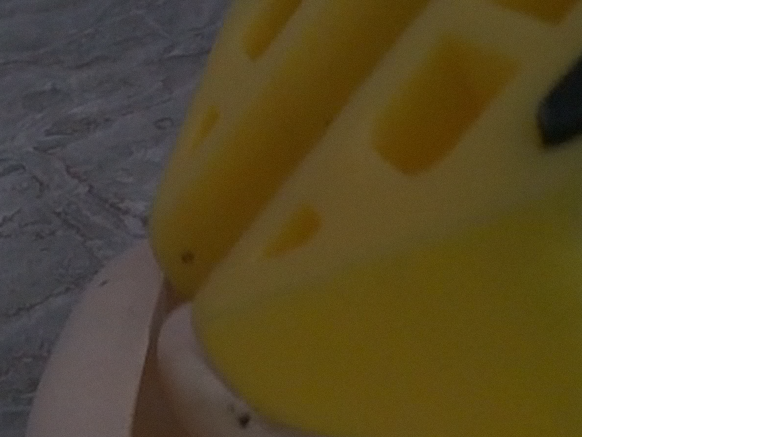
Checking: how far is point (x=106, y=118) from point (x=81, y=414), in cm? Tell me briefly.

Point (x=106, y=118) and point (x=81, y=414) sit about 42.2 cm from each other.

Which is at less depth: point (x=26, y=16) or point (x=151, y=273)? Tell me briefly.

Between point (x=26, y=16) and point (x=151, y=273), the one more in the foreground is point (x=151, y=273).

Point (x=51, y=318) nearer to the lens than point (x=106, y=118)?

yep

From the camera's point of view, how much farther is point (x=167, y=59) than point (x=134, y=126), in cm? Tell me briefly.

Point (x=167, y=59) sits deeper in the scene than point (x=134, y=126), by 7.6 cm.

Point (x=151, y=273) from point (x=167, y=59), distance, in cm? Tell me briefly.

A string stretched from point (x=151, y=273) to point (x=167, y=59) would measure 48.4 cm.

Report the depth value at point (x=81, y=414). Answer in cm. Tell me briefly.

The estimated depth of point (x=81, y=414) from the camera is 6.6 cm.

